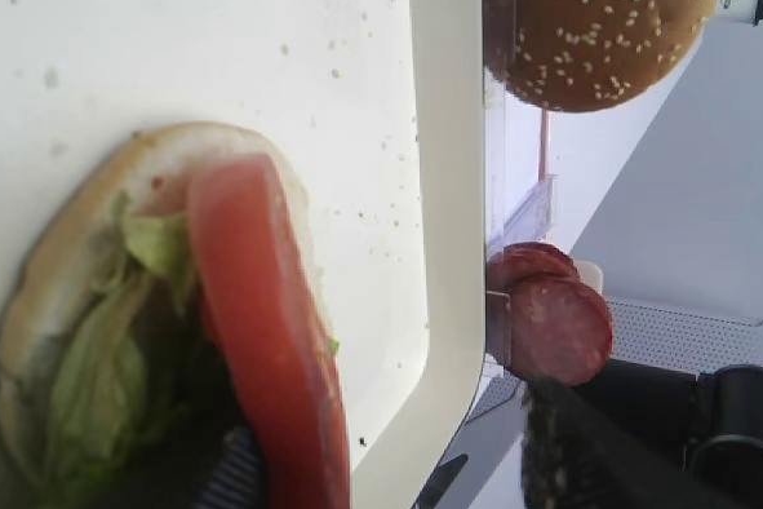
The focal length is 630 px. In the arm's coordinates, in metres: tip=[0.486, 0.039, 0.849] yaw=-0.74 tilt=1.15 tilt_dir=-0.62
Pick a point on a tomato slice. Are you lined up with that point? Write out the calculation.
Tomato slice: at (271, 335)
Where the gripper would land if lowered vertically: (162, 370)
Error right in the image: about -0.026 m (measured in the arm's xy plane; from this camera angle, the point appears right of the landing spot)
Error up in the image: about 0.025 m
Image right, in the arm's axes = (cos(yaw), sin(yaw)) = (cos(-0.74), sin(-0.74)) = (0.738, -0.674)
Image up, in the arm's axes = (-sin(yaw), cos(yaw)) = (0.674, 0.738)
Move = error right * image right + error up * image up = -0.026 * (0.738, -0.674) + 0.025 * (0.674, 0.738) = (-0.002, 0.036) m
New position = tip + move = (0.486, 0.039) + (-0.002, 0.036) = (0.484, 0.075) m
Length of the move = sqrt((-0.002)^2 + 0.036^2) = 0.036 m
Lined up (within 0.02 m)? 0.036 >= 0.02, so no
